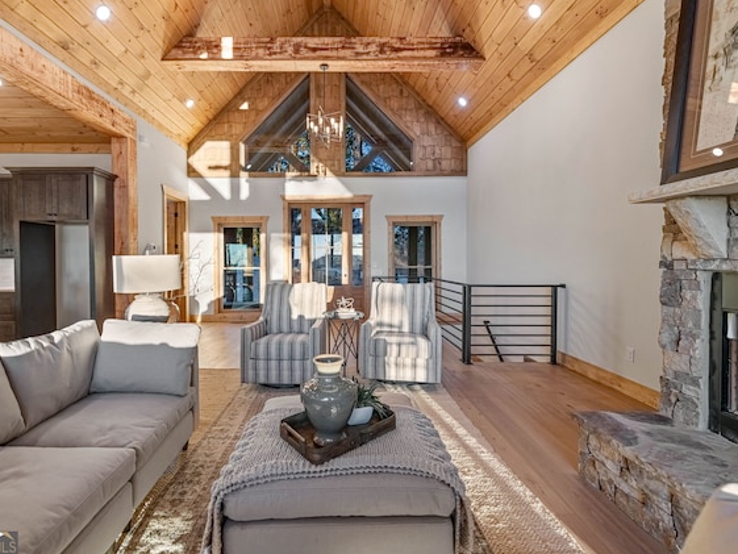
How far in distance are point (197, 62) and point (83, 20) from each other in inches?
59.4

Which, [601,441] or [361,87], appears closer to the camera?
[601,441]

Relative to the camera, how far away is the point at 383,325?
4.47 meters

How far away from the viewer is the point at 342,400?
1.69 m

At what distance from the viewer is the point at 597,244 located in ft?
13.5

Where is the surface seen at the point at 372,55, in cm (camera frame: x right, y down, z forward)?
(4, -276, 521)

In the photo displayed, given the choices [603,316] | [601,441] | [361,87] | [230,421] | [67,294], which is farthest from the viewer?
[361,87]

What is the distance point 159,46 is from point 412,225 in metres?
4.99

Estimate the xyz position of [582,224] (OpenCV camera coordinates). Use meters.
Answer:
(2.18, -0.54, 4.35)

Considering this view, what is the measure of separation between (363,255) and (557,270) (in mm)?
3956

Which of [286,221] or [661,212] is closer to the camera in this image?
[661,212]

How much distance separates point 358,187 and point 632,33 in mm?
5012

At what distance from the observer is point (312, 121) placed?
6107 mm

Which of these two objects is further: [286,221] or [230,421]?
[286,221]

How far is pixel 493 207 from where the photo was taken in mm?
6795

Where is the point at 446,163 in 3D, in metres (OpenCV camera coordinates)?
(1.48, -2.17, 8.05)

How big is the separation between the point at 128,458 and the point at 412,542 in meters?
1.20

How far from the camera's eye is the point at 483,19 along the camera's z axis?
483 centimetres

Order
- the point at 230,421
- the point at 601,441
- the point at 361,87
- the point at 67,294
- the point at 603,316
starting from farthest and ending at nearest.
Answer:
the point at 361,87
the point at 67,294
the point at 603,316
the point at 230,421
the point at 601,441

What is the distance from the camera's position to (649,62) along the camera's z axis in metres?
3.43

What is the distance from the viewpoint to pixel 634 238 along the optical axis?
3.62 m

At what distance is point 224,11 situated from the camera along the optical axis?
5.45 meters

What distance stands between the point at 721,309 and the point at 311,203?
6.68 metres
